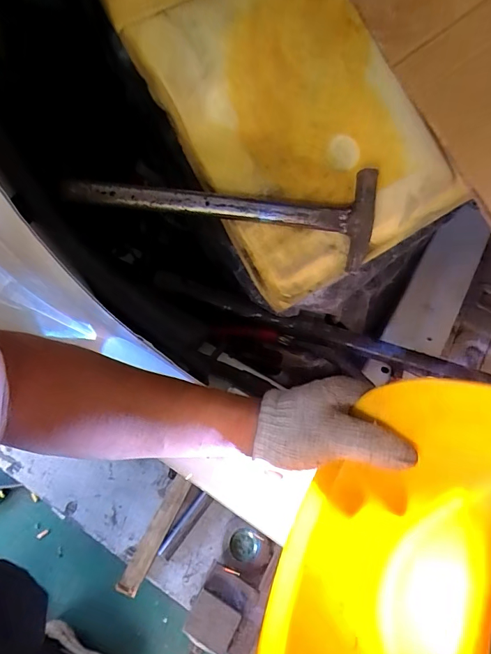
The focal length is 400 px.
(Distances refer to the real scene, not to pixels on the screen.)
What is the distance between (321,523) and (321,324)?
0.221 metres

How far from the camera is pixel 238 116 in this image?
40.2 centimetres

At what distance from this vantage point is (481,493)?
29.8 cm

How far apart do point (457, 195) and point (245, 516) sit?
41.4 cm

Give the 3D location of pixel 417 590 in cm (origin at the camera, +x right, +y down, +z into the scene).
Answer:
(12.6, 19.2, 29.3)

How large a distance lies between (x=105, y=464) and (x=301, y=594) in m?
0.638

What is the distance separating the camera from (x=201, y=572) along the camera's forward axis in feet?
2.441

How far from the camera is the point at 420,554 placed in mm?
303

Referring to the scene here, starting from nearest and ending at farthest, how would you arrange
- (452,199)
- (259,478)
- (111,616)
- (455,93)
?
(259,478), (452,199), (455,93), (111,616)

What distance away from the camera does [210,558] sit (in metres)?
0.755

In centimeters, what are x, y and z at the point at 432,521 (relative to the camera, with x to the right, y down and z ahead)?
(14.3, 14.9, 30.8)

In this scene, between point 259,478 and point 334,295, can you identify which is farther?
point 334,295

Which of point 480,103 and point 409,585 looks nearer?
point 409,585

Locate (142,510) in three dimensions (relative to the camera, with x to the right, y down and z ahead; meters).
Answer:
(-0.203, 0.363, 0.793)

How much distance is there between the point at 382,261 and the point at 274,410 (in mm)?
241

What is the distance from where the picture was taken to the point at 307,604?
28.5cm

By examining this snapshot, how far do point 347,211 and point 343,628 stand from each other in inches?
13.37

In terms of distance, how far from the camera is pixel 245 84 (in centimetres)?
39.5

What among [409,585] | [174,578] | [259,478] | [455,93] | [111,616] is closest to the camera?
[409,585]

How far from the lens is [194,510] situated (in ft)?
2.577

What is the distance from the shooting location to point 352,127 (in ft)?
1.375

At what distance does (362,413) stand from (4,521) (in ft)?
4.423

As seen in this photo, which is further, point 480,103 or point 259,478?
point 480,103
